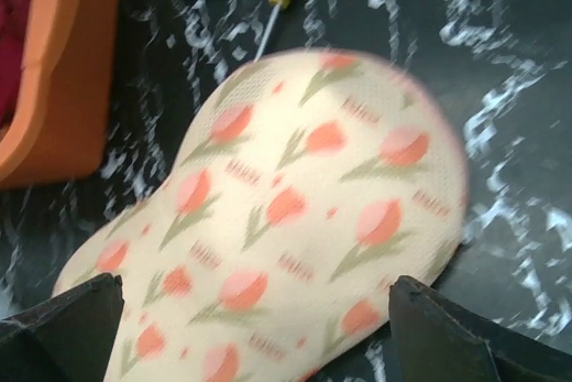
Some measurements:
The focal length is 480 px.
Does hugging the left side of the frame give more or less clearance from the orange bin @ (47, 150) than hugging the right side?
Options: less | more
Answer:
less
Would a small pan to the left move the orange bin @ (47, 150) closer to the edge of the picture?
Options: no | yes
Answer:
no
